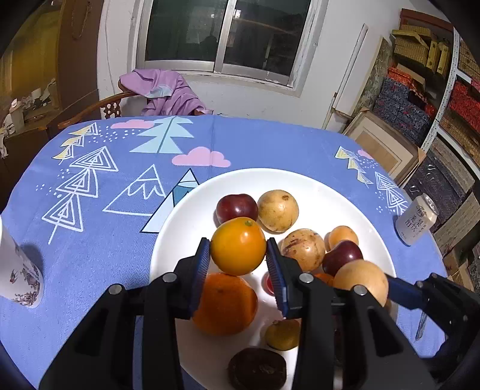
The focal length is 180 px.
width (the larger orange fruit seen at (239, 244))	3.5 centimeters.
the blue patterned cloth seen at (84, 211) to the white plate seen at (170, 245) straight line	13.8 centimeters.
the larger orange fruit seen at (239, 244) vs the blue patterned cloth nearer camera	The larger orange fruit.
